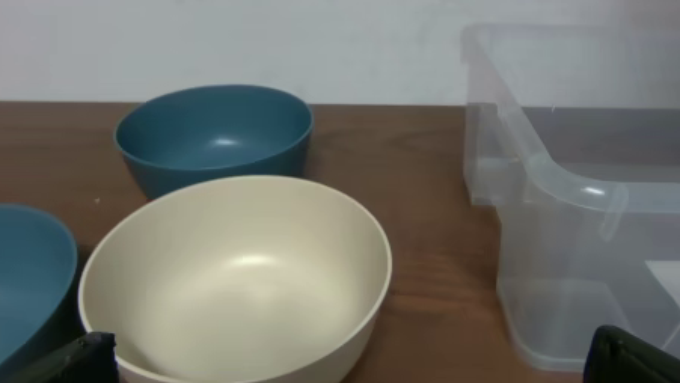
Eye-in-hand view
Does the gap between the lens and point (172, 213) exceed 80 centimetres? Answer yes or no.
No

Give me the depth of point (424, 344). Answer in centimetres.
29.9

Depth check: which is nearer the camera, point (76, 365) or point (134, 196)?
point (76, 365)

